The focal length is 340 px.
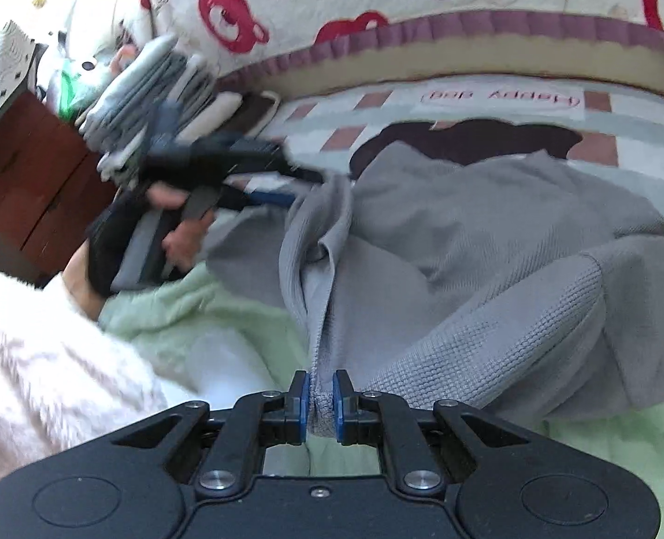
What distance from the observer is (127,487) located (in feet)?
0.15

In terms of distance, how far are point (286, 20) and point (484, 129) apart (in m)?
0.52

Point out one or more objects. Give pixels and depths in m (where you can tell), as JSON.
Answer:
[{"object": "brown wooden cabinet", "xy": [32, 184], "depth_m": 0.645}, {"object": "fluffy white sleeve", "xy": [23, 351]}]

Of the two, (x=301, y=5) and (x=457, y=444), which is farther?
(x=301, y=5)

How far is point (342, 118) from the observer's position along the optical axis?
63.5cm

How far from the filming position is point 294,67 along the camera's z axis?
0.75 metres

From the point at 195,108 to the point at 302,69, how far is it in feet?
0.89

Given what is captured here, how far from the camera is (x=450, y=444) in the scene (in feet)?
0.23

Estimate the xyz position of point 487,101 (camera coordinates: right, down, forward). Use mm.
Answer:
(244, -268, 462)

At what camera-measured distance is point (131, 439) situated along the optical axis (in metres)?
0.06

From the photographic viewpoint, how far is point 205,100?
27.22 inches

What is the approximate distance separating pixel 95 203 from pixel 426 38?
0.89m

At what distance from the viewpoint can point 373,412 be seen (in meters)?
0.09

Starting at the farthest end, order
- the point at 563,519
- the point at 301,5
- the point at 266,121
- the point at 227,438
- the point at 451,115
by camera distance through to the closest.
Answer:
the point at 266,121
the point at 301,5
the point at 451,115
the point at 227,438
the point at 563,519

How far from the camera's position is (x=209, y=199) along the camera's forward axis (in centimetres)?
28.9

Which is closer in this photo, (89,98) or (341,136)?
(341,136)

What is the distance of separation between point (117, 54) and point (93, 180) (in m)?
0.53

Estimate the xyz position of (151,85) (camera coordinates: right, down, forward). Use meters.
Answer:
(-0.359, -0.388, 0.570)
